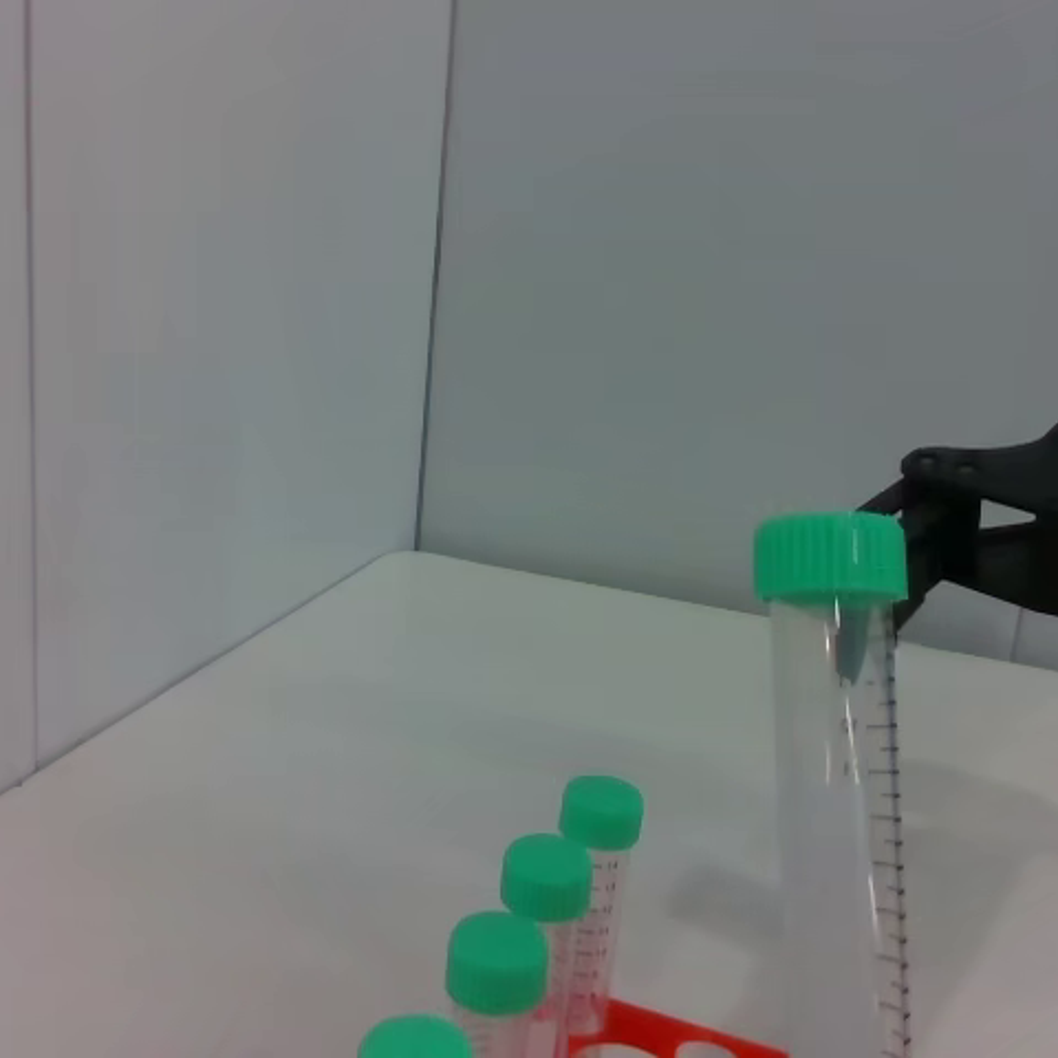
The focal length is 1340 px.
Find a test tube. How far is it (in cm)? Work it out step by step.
Pixel: (497, 959)
Edge pixels: (446, 985), (545, 985)
Apparent span = 545 - 446 = 99 px
Real span ~ 2.0 cm
Distance = focal length * real span / apparent span = 1340 * 2.0 / 99 = 27.1 cm
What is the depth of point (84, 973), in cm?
43.3
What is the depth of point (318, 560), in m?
0.782
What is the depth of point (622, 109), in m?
0.807
